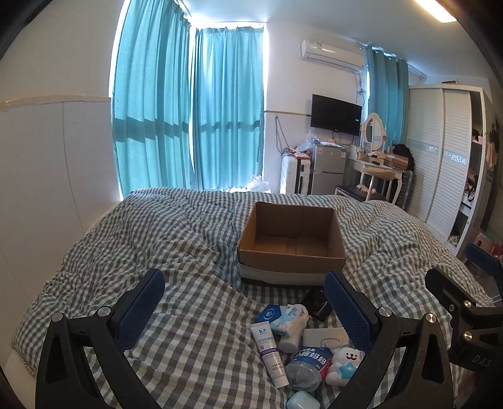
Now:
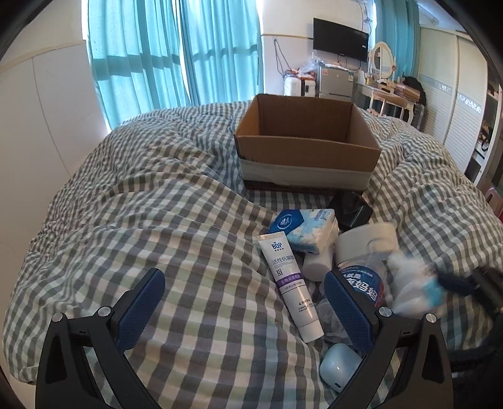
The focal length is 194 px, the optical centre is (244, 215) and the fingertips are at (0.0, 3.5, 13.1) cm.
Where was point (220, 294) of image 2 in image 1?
[227, 357]
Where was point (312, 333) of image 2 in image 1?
[281, 382]
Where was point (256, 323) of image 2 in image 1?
[247, 374]
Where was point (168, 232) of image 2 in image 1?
[194, 320]
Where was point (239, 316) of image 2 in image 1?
[237, 370]
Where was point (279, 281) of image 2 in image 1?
[261, 352]
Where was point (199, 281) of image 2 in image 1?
[214, 350]
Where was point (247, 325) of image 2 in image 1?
[241, 374]
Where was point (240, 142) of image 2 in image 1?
[241, 253]
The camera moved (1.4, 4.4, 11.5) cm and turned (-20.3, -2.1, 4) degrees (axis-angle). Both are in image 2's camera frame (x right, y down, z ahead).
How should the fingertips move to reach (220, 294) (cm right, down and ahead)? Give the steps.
In image 1: (227, 357)
Lens distortion: too large to triangulate
Depth by eye ≈ 13.5 cm
Right of the camera ≈ -1.8 cm
Down from the camera ≈ 5.8 cm
From the fingertips = (right, down, depth) − fingertips = (-1.8, 5.8, 13.5) − (0.0, 3.5, 13.1) = (-1.8, 2.3, 0.4) cm
Is that point where the fingertips would close? no
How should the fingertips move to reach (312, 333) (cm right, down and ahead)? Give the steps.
In image 1: (281, 382)
Lens distortion: too large to triangulate
Depth by eye ≈ 13.7 cm
Right of the camera ≈ 5.9 cm
Down from the camera ≈ 10.1 cm
From the fingertips = (right, down, depth) − fingertips = (5.9, 10.1, 13.7) − (0.0, 3.5, 13.1) = (5.9, 6.6, 0.6) cm
Is that point where the fingertips would close? no
